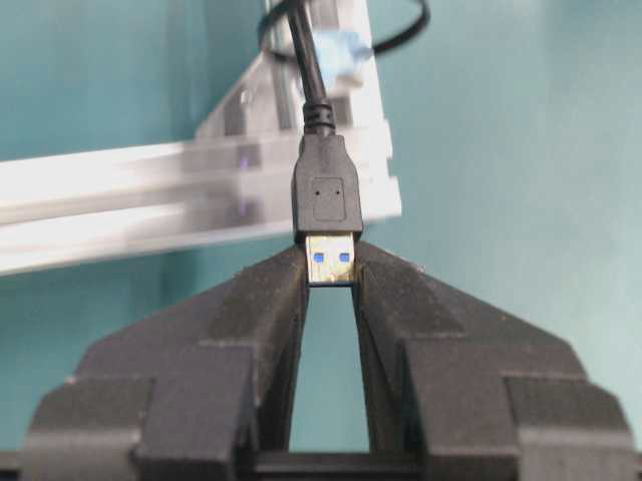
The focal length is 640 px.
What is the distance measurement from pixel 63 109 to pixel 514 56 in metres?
0.163

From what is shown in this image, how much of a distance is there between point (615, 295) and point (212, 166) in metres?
0.159

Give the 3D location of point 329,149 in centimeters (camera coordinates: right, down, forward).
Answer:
(0.4, -2.0, 14.4)

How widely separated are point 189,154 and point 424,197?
0.088 m

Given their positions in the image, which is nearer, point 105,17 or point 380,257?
point 380,257

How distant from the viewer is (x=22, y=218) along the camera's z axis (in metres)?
0.184

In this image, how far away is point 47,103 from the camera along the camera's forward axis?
21.3cm

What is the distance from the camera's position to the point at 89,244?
0.185 metres

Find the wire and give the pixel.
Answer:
[328,191]

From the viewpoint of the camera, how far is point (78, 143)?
0.700 ft

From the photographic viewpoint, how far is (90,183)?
185mm

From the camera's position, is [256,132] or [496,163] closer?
[256,132]

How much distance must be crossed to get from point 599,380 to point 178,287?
0.521 feet

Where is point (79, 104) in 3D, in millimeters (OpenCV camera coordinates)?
(-78, -44, 214)

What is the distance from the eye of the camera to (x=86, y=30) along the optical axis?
21.6 cm

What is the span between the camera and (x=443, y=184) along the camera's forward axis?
0.233 m

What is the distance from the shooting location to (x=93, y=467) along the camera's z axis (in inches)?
2.51

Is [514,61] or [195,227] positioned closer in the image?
[195,227]
